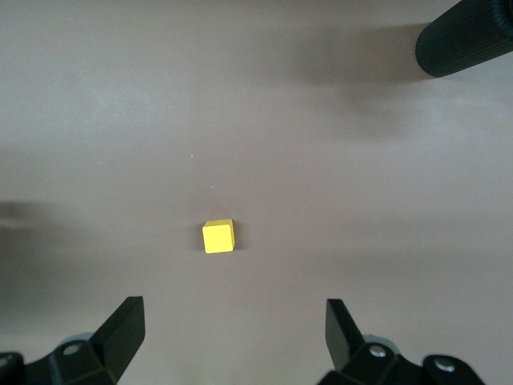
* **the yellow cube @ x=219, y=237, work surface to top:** 0.053 m.
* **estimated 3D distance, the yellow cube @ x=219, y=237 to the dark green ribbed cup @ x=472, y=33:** 0.464 m.
